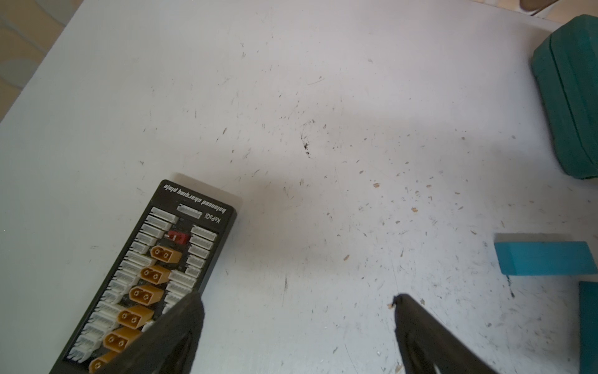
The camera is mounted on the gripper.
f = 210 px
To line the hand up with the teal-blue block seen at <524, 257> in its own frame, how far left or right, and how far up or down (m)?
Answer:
It's 0.220 m right and 0.063 m down.
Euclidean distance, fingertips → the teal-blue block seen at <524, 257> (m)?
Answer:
The gap is 0.245 m.
